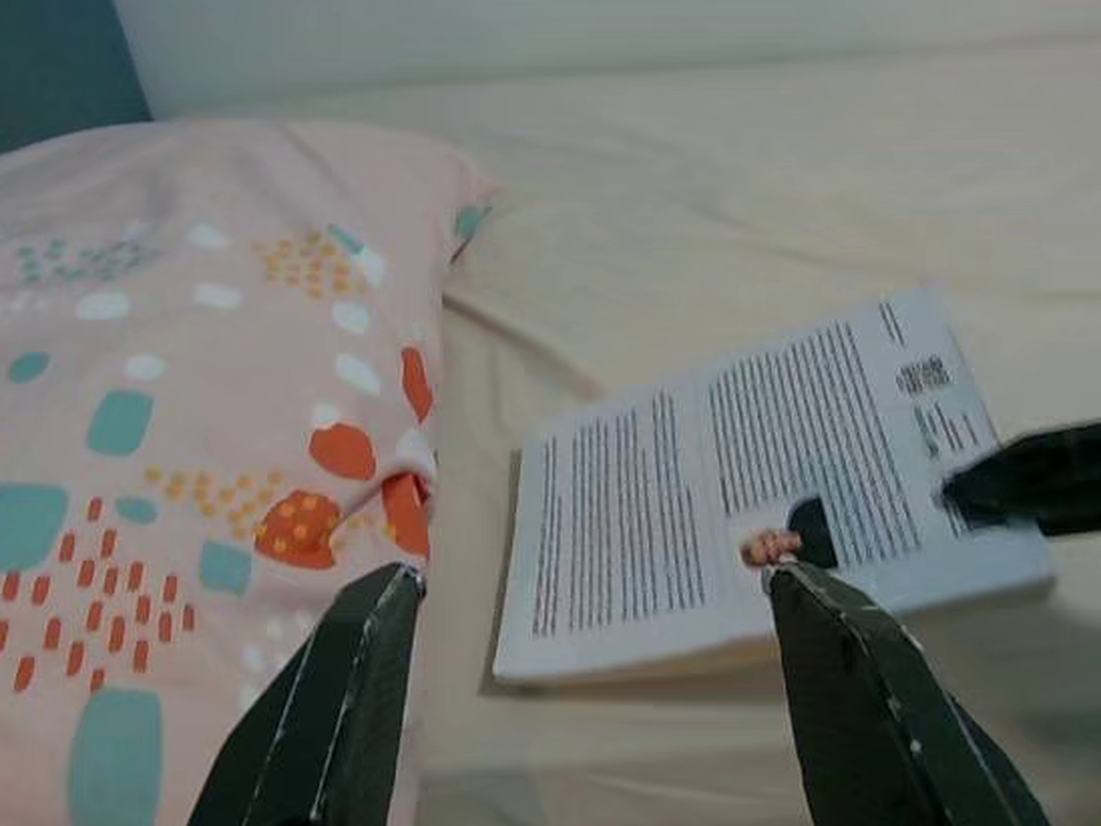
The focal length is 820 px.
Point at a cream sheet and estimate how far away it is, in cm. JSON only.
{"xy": [682, 218], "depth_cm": 64.8}
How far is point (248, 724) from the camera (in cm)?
7.7
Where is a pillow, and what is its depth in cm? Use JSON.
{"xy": [159, 332], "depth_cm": 31.1}
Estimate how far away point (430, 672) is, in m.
0.343
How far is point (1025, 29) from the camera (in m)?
0.974
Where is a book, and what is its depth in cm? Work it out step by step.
Location: (830, 433)
Edges: (512, 548), (993, 433)
Size in pixels = √((993 − 512)² + (548 − 433)²) = 495 px
Actual size ≈ 20.5 cm
Distance from the camera = focal length × actual size ÷ size in pixels = 820 × 20.5 ÷ 495 = 34.0 cm
